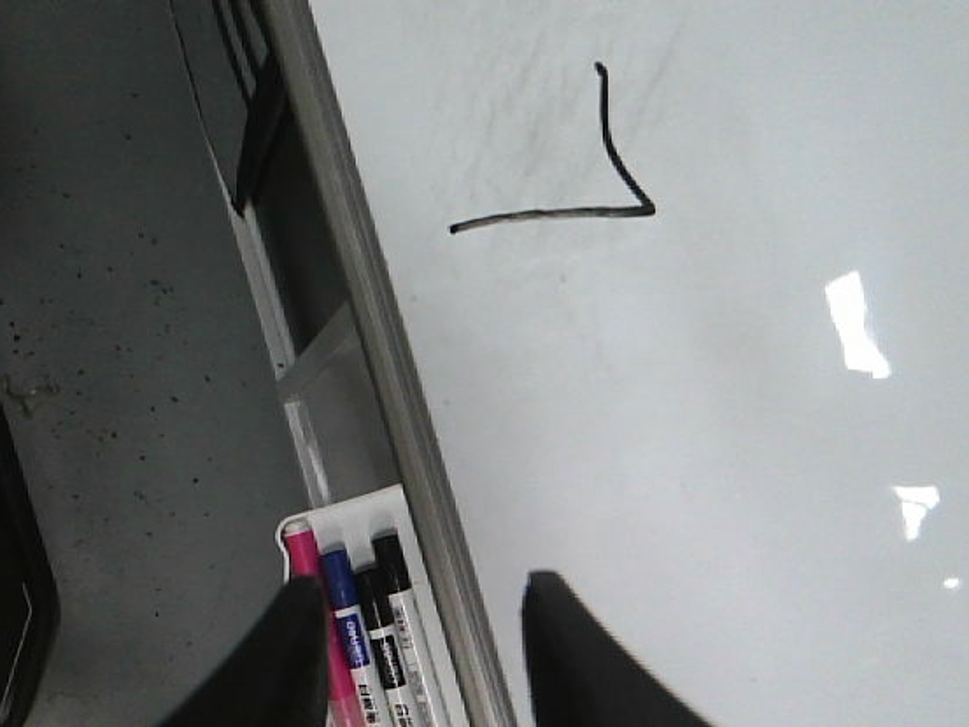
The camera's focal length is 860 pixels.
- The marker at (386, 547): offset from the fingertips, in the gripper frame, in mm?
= left: 23, down: 174, forward: 323
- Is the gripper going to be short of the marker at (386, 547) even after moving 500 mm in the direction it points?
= no
